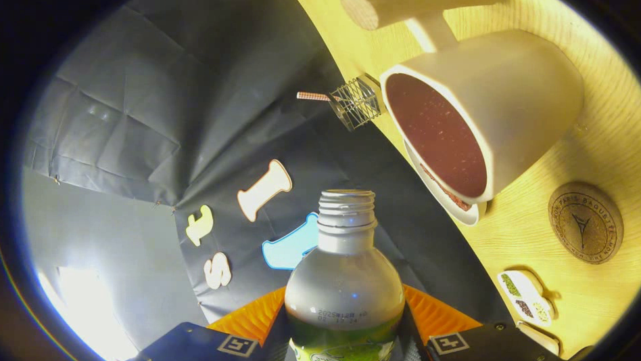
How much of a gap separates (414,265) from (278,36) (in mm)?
934

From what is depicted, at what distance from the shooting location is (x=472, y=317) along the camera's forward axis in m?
0.37

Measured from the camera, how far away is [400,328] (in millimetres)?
88

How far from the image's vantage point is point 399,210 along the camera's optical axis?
0.57m

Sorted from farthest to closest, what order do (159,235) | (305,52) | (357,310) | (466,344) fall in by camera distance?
(159,235), (305,52), (357,310), (466,344)

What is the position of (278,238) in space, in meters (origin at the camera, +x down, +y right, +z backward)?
(0.228, -0.148, -0.737)

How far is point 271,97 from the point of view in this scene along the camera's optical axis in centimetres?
80.7

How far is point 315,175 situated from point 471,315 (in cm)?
69.2

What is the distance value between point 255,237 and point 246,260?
120mm

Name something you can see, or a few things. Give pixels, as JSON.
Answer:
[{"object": "round cork coaster", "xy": [585, 223]}, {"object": "small saucer", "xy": [447, 199]}, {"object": "clear bottle", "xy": [344, 297]}, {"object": "wooden table", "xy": [616, 141]}, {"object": "white cup", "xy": [487, 108]}]

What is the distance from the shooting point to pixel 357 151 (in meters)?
0.69

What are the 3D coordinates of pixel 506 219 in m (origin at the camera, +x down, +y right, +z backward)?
(0.047, 0.213, -0.186)

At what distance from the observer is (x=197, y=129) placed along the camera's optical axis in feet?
2.79

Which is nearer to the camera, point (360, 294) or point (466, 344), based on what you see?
point (466, 344)

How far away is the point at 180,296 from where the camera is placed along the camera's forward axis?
886 mm

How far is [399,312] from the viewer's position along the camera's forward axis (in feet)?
0.28

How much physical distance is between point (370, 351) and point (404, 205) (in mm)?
530

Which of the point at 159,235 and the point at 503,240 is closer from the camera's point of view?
the point at 503,240
